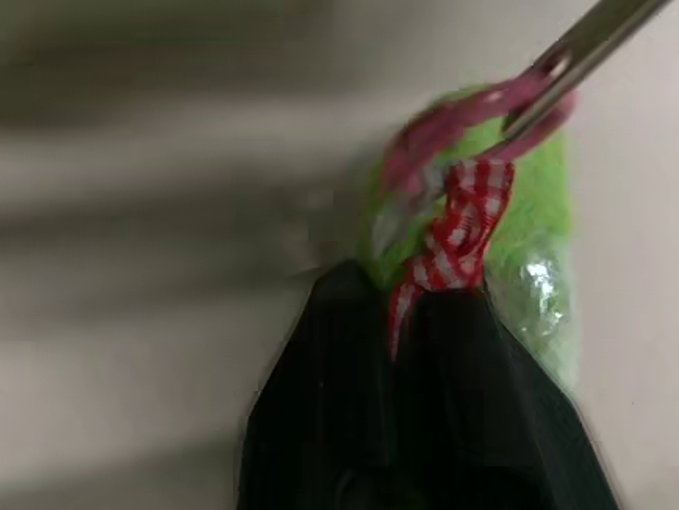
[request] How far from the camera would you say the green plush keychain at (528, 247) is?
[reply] ~10.2 centimeters
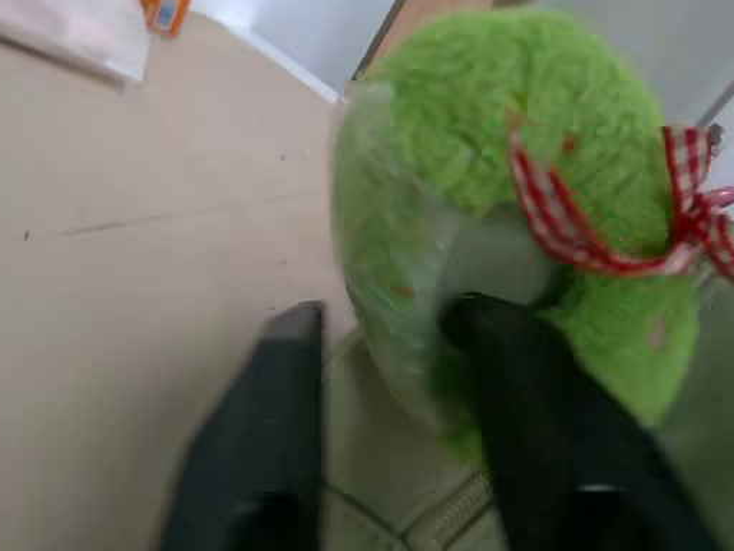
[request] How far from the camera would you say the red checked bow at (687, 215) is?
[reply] ~9.7 centimeters
